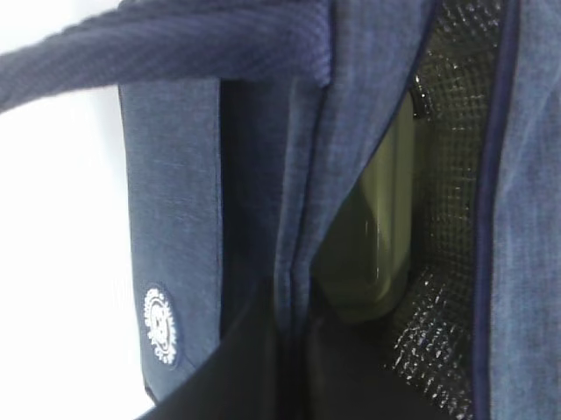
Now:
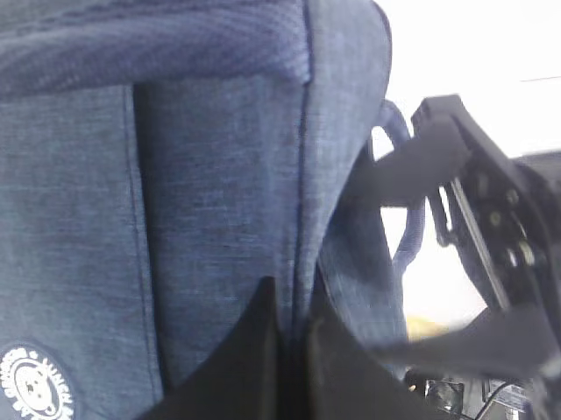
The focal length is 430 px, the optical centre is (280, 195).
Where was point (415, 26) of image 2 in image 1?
out of view
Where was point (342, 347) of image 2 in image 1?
on the gripper
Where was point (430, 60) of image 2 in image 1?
out of view
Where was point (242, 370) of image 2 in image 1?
on the gripper
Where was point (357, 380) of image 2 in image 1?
on the gripper
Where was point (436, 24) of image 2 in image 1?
out of view
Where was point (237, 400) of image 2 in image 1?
on the gripper
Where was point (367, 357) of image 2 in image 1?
on the gripper
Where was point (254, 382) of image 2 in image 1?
on the gripper
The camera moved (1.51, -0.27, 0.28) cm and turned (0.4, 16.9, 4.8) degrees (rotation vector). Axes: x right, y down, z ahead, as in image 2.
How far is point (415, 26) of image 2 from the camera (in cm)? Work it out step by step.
Same point in image 1: out of view, so can't triangulate
Estimated depth: about 45.0 cm
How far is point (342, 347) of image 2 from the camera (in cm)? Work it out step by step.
Same point in image 1: it moves with the camera, so can't triangulate
Estimated depth: about 8.2 cm
